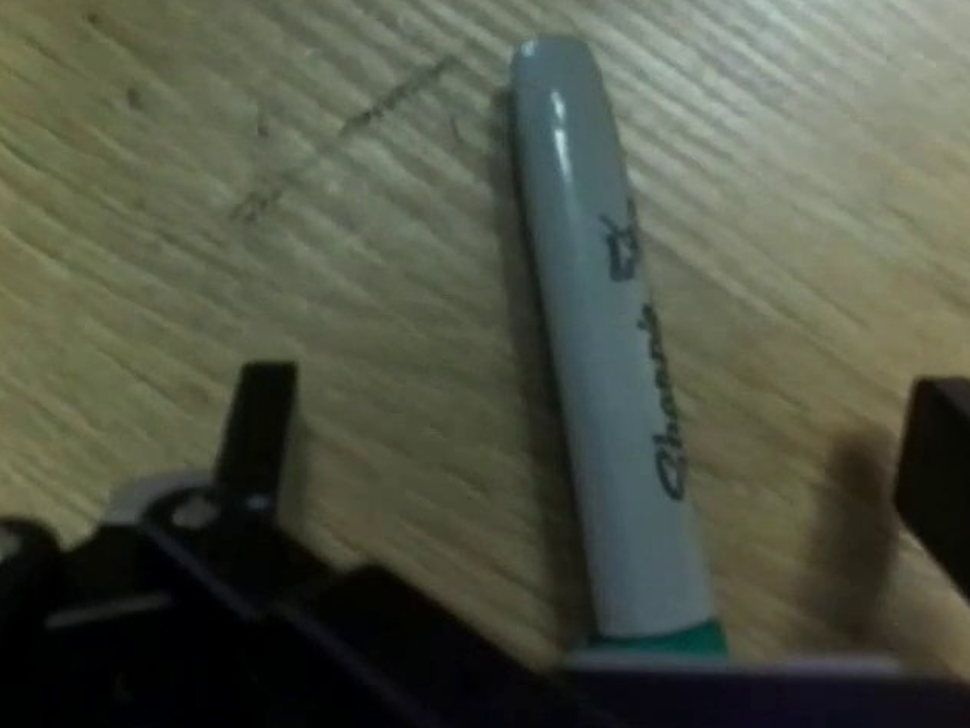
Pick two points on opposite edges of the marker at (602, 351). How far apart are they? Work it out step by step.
Actual size ≈ 1.5 cm
Opposite edges: (553, 362), (661, 340)
Size in the image = sqrt((661 - 553)^2 + (362 - 340)^2) = 110 px
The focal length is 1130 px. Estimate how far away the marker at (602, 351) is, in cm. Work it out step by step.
Distance = focal length * actual size / size in the image = 1130 * 1.5 / 110 = 15.4 cm
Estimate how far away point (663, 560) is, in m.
0.153
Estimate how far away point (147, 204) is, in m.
0.179
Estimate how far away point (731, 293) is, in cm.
17.4
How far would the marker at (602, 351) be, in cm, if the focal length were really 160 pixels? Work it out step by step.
Distance = focal length * actual size / size in the image = 160 * 1.5 / 110 = 2.2 cm
